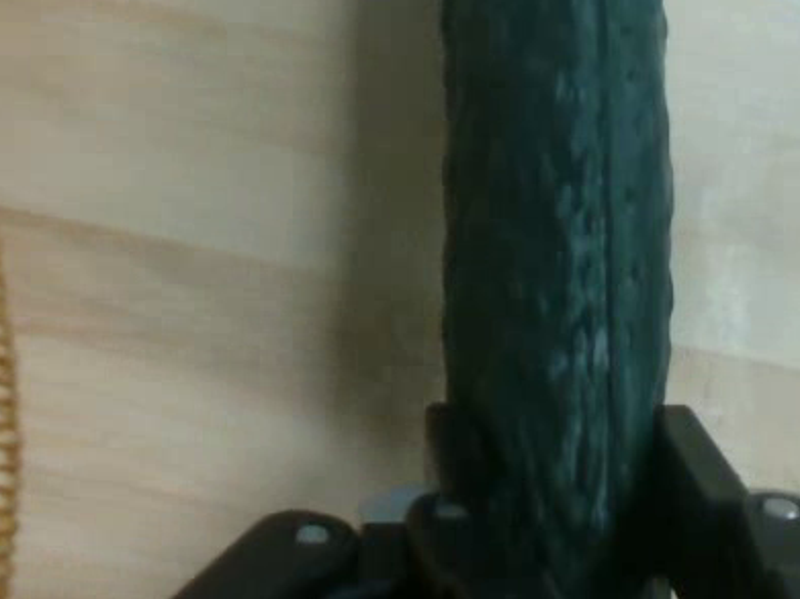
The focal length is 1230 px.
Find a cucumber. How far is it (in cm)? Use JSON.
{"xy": [553, 168], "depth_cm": 16.3}
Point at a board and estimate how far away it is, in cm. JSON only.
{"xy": [197, 168], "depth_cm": 24.1}
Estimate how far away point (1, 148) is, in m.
0.240
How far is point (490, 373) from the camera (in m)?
0.162
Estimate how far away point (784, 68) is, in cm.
25.2
